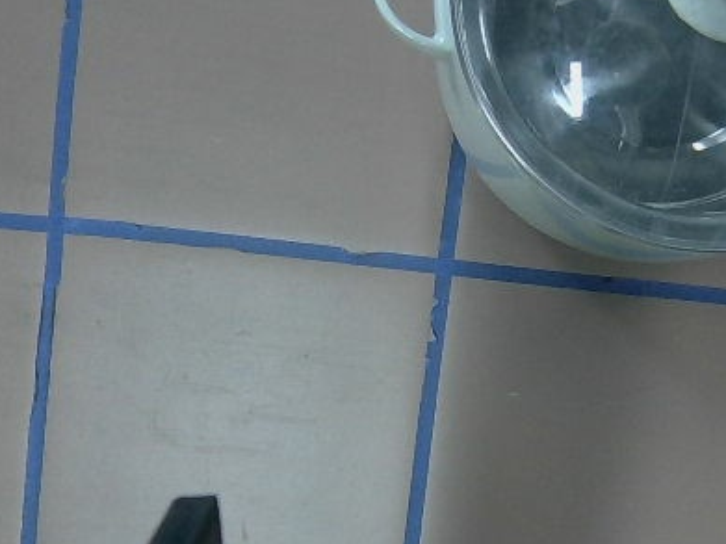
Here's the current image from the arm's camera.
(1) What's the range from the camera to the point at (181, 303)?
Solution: The point at (181, 303) has a depth from the camera of 539 millimetres.
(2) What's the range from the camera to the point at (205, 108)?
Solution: The point at (205, 108) has a depth from the camera of 533 millimetres.
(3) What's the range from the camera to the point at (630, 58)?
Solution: The point at (630, 58) has a depth from the camera of 420 millimetres.
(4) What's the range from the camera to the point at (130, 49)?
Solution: The point at (130, 49) has a depth from the camera of 535 millimetres.
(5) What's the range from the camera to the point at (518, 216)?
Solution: The point at (518, 216) has a depth from the camera of 520 millimetres.
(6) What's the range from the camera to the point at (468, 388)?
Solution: The point at (468, 388) has a depth from the camera of 527 millimetres.
